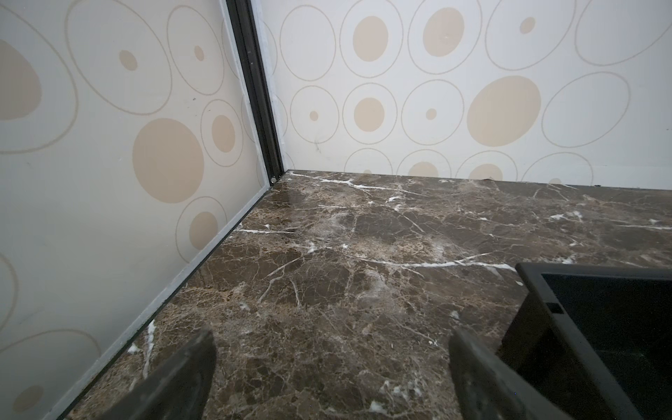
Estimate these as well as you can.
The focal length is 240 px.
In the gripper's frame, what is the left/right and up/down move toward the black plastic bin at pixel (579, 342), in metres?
right by 0.126 m and down by 0.022 m
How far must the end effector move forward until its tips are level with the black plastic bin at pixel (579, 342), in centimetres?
1.5 cm
